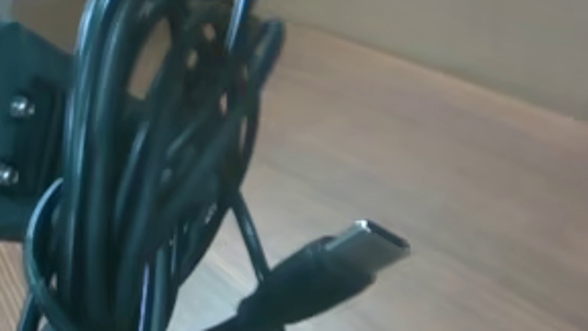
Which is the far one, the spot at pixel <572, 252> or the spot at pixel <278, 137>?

The spot at pixel <278, 137>, I'd say.

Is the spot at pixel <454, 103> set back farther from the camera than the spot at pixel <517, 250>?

Yes

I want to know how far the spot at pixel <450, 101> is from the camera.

781 millimetres.

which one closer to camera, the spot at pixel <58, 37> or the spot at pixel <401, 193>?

It's the spot at pixel <401, 193>.

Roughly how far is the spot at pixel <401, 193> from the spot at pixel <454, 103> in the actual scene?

I'd say 160 millimetres.

